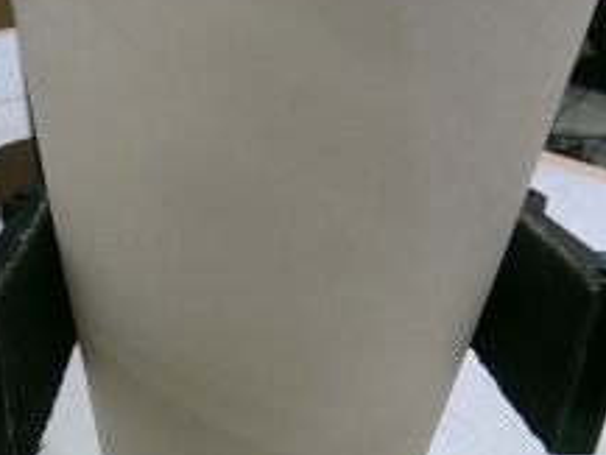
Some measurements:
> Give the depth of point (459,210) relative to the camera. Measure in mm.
Measured from the camera, point (459,210) is 70 mm away.
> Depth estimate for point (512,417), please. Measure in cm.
Point (512,417) is at a depth of 24.4 cm.
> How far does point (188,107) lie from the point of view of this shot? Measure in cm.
From the lens, point (188,107) is about 5.8 cm away.
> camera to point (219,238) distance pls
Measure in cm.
Seen from the camera, point (219,238) lies at a depth of 6.4 cm.
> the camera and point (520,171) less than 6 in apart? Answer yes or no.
yes
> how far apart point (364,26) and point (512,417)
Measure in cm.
The estimated distance from point (512,417) to point (364,26) is 22.3 cm.
